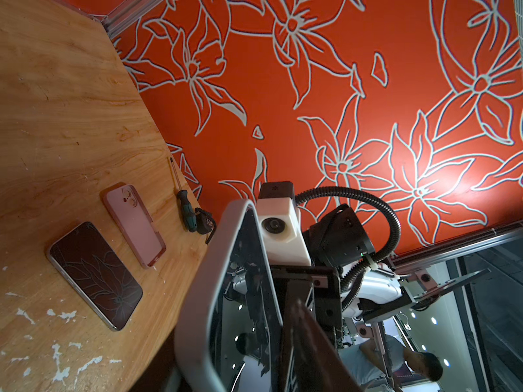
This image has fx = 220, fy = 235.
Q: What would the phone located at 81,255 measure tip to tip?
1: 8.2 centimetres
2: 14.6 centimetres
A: 2
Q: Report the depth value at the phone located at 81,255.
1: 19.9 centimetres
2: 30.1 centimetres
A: 2
